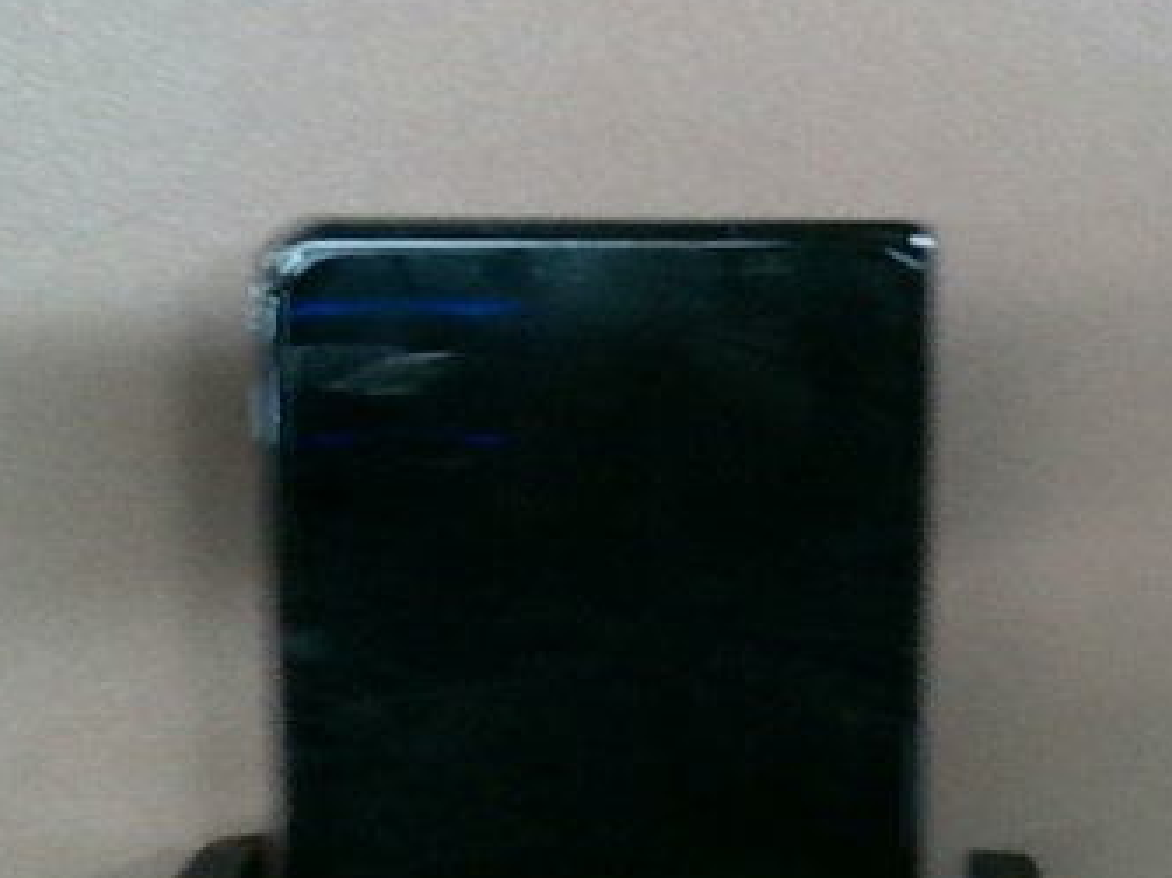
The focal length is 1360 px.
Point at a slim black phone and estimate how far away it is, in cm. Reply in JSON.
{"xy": [599, 466], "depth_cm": 13.2}
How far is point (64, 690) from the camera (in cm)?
14.2
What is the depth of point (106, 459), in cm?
14.0
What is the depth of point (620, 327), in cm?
13.0
